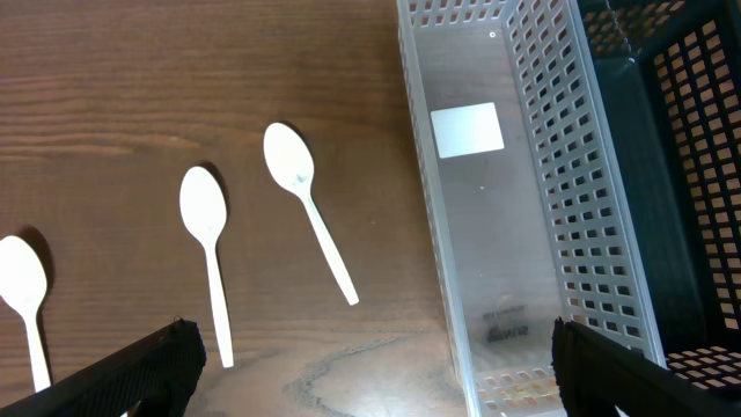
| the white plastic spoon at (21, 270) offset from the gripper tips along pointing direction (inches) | 7.2 |
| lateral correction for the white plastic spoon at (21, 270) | left |
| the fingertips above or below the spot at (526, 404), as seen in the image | above |
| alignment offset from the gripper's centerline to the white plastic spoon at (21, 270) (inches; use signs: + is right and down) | [-11.5, 4.3] |
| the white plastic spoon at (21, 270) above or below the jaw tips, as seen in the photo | above |
